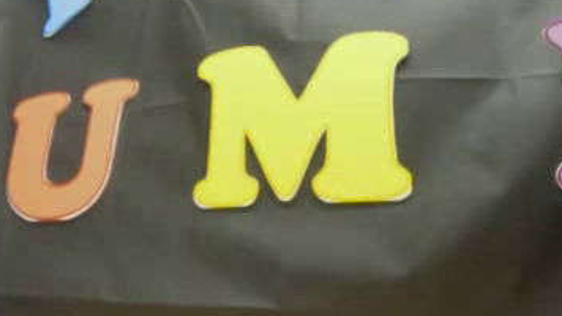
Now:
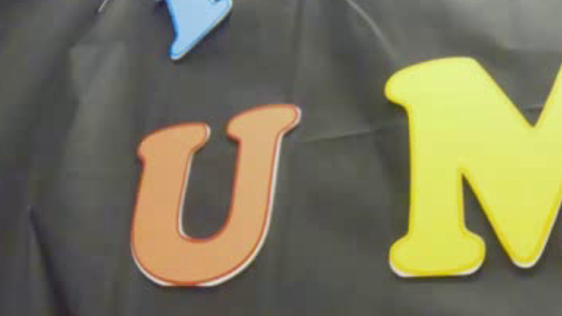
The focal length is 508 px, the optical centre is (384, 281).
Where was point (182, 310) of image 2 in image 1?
[45, 239]
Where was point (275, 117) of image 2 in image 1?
[119, 89]
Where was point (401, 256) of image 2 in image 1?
[201, 193]
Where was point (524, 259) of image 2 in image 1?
[284, 195]
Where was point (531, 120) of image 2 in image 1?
[297, 94]
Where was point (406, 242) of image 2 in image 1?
[204, 183]
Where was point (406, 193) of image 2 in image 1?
[207, 148]
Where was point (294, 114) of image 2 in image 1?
[133, 86]
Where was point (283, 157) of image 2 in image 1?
[123, 120]
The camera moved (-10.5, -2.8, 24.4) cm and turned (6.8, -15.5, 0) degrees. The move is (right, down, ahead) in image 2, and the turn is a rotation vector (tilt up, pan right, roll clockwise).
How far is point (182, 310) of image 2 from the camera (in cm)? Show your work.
Same point in image 1: (45, 239)
Lens distortion: too large to triangulate
Depth by eye ≈ 72.8 cm
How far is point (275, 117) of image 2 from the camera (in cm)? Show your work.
Same point in image 1: (119, 89)
Lens distortion: too large to triangulate
Depth by eye ≈ 73.9 cm
